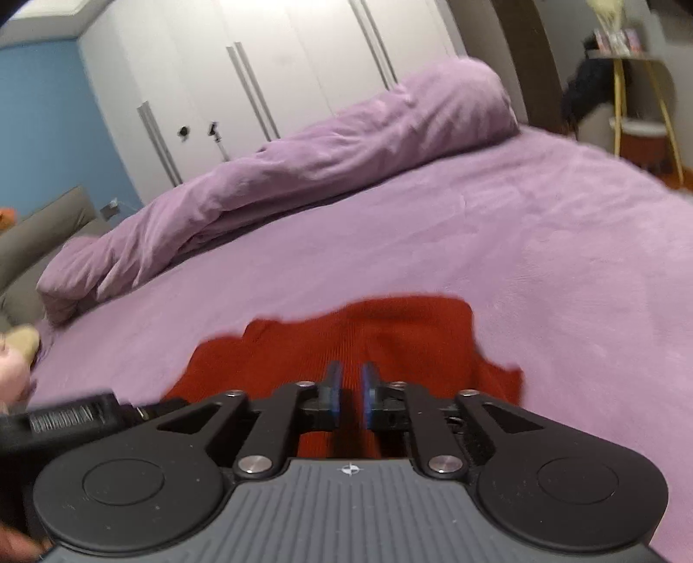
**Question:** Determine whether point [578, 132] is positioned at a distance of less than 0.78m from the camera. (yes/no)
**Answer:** No

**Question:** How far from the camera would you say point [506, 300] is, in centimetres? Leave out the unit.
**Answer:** 22.3

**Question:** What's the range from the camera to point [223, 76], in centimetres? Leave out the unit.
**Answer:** 158.8

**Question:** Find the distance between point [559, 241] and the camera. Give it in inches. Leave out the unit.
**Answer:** 9.8

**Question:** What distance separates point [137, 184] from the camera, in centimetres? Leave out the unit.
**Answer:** 200.7

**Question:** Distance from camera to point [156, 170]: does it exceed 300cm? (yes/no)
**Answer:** No

